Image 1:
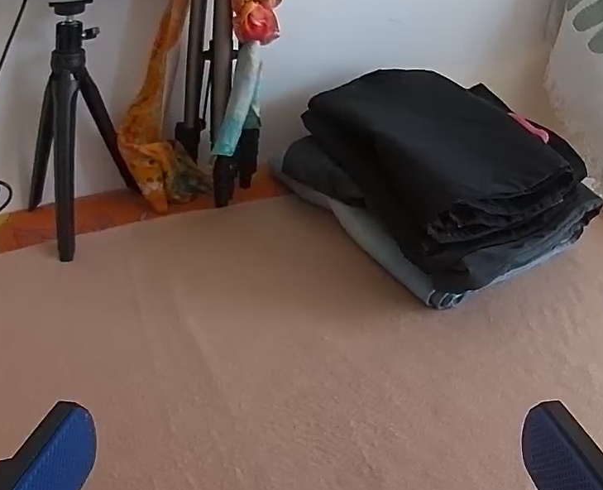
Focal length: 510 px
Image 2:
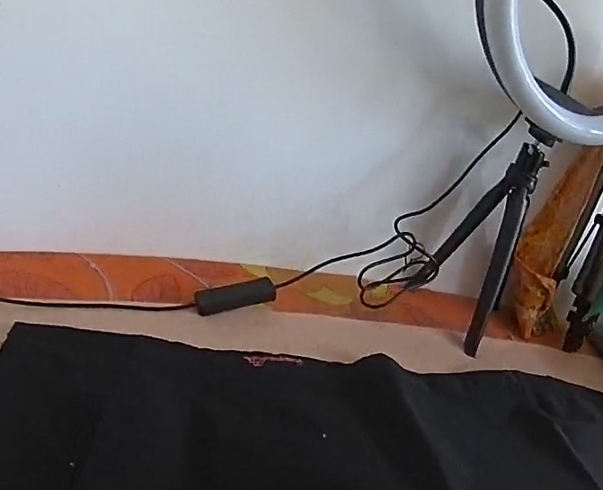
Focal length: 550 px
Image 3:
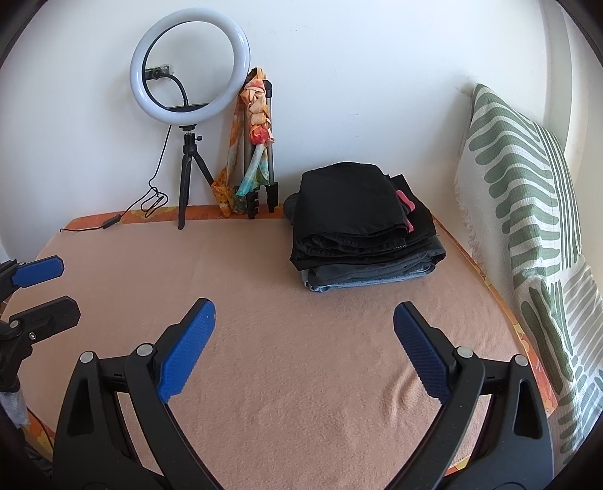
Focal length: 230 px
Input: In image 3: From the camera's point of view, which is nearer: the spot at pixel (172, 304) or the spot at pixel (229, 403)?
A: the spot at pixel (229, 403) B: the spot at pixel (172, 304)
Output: A
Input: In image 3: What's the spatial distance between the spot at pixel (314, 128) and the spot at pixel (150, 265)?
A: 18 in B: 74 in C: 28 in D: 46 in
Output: A
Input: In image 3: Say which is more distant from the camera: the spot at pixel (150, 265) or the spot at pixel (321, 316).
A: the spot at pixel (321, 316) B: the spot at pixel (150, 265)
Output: B
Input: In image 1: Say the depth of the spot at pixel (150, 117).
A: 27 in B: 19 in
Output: B
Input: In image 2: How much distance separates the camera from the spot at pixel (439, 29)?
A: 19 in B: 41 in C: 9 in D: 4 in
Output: A
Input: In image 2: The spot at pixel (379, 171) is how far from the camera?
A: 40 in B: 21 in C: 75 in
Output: B
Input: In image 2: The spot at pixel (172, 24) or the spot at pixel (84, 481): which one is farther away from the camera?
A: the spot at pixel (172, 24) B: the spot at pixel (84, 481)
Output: A
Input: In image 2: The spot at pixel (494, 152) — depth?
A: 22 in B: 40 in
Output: A
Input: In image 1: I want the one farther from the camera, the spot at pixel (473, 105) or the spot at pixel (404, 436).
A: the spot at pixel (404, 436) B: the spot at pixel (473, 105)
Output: B
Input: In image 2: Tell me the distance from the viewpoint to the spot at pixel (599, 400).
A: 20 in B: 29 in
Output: A
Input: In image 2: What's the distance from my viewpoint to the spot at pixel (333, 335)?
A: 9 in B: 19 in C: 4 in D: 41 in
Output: B
